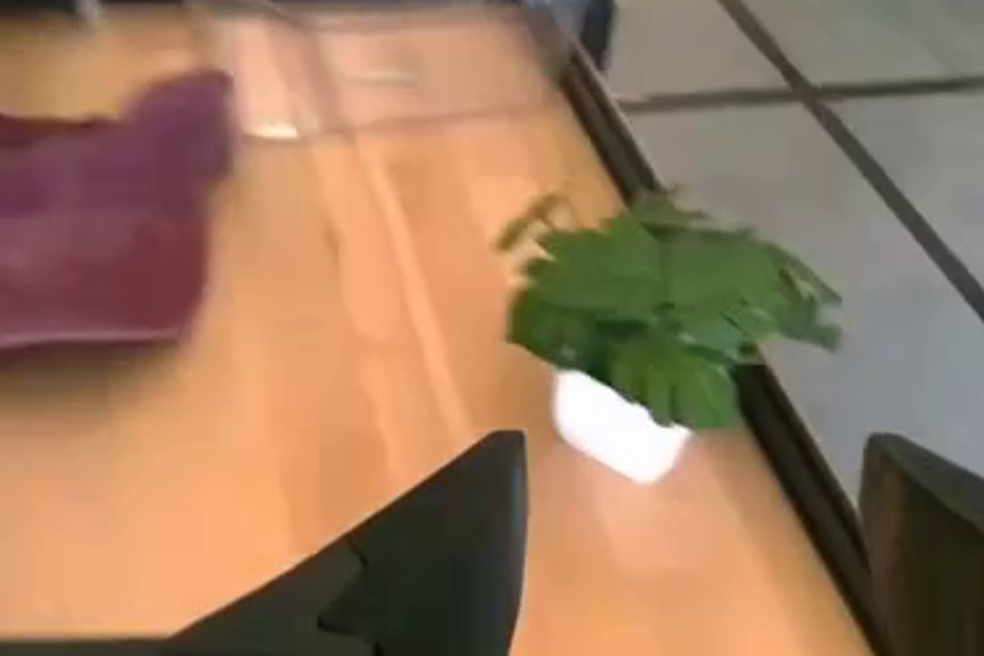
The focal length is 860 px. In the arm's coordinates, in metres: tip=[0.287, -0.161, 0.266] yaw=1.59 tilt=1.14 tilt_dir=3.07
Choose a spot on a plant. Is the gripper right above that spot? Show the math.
Plant: at (659, 334)
Going straight down, the gripper lands: below the picture
Offset right in the picture: about 0.041 m
Offset up in the picture: about 0.183 m
Picture right, in the arm's axes = (cos(yaw), sin(yaw)) = (cos(1.59), sin(1.59)) = (-0.019, 1.000)
Picture up, in the arm's axes = (-sin(yaw), cos(yaw)) = (-1.000, -0.019)
Move = offset right * picture right + offset up * picture up = 0.041 * (-0.019, 1.000) + 0.183 * (-1.000, -0.019) = (-0.184, 0.038) m
Goal = tip + move = (0.287, -0.161) + (-0.184, 0.038) = (0.103, -0.123) m
Distance to move = sqrt((-0.184)^2 + 0.038^2) = 0.188 m
Lined up (within 0.02 m)? 0.188 >= 0.02, so no
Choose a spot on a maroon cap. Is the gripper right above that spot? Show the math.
Maroon cap: at (35, 216)
Going straight down, the gripper lands: below the picture
Offset right in the picture: about -0.251 m
Offset up in the picture: about 0.269 m
Picture right, in the arm's axes = (cos(yaw), sin(yaw)) = (cos(1.59), sin(1.59)) = (-0.019, 1.000)
Picture up, in the arm's axes = (-sin(yaw), cos(yaw)) = (-1.000, -0.019)
Move = offset right * picture right + offset up * picture up = -0.251 * (-0.019, 1.000) + 0.269 * (-1.000, -0.019) = (-0.264, -0.256) m
Goal = tip + move = (0.287, -0.161) + (-0.264, -0.256) = (0.023, -0.417) m
Distance to move = sqrt((-0.264)^2 + (-0.256)^2) = 0.368 m
Lined up (within 0.02 m)? 0.368 >= 0.02, so no
